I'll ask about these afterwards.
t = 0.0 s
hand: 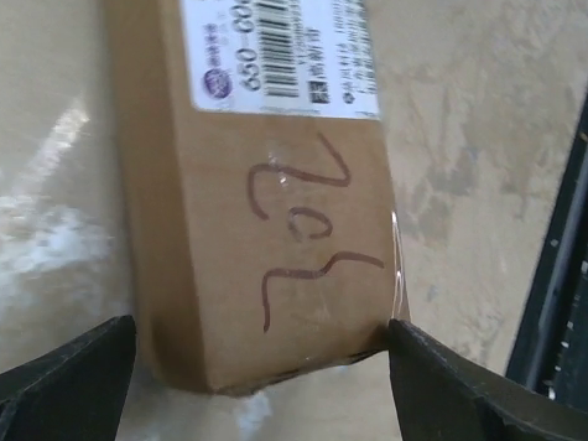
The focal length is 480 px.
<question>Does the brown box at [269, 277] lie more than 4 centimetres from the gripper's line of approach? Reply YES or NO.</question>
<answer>NO.</answer>
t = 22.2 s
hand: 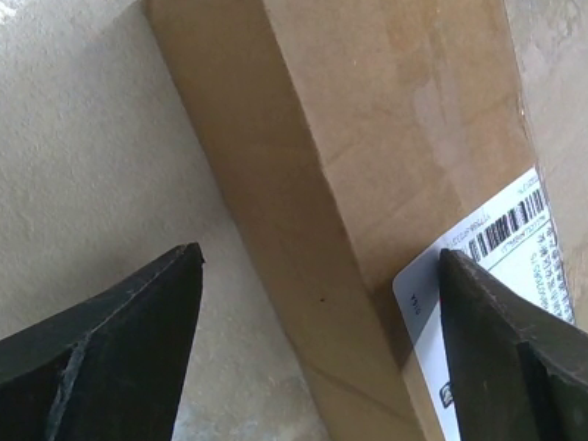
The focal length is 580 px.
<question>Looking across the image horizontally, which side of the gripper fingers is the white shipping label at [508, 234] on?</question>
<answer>Right.</answer>
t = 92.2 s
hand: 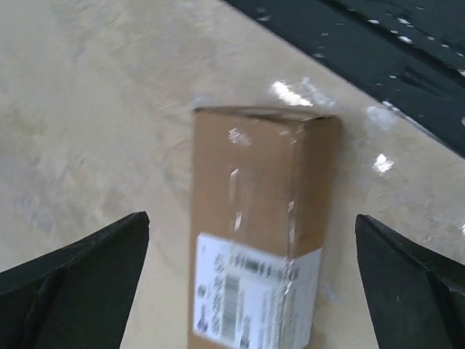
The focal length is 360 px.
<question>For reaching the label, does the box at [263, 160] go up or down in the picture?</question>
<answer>Down.</answer>
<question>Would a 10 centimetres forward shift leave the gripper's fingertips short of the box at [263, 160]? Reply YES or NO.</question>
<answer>NO.</answer>
